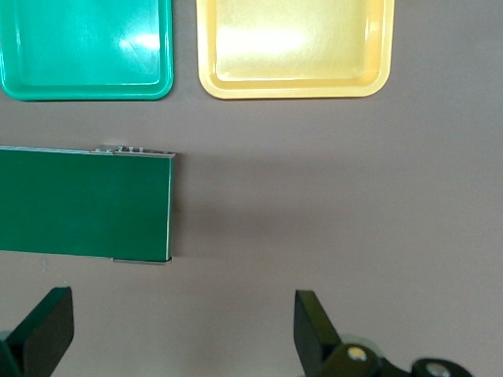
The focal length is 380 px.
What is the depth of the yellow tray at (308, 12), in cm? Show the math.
Physical size ≈ 26.5 cm
Endpoints: (197, 12), (393, 12)
Apparent size = 393 - 197 = 196 px
Depth = focal length * physical size / apparent size = 380 * 26.5 / 196 = 51.4 cm
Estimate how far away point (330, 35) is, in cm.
53.8
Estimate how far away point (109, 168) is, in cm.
51.2
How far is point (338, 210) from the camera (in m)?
0.582
